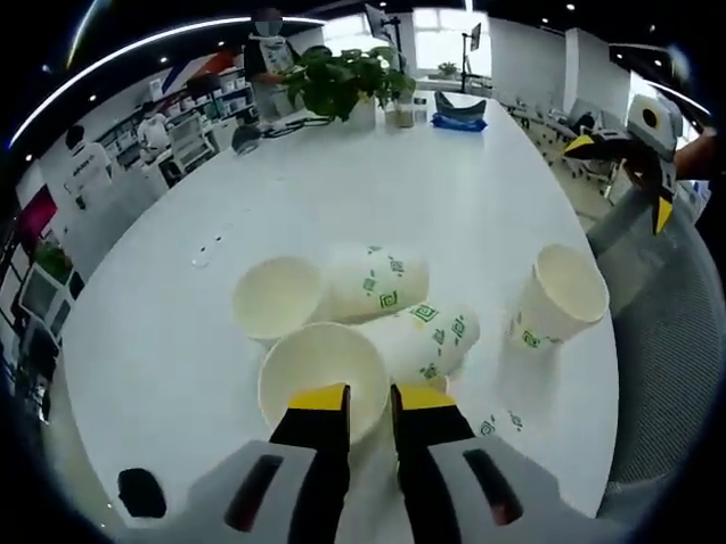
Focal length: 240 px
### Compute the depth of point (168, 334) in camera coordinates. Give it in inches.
The camera is 9.5 in from point (168, 334).

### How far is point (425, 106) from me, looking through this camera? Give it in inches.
25.7 in.

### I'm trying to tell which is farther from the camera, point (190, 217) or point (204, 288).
Point (190, 217) lies farther out.

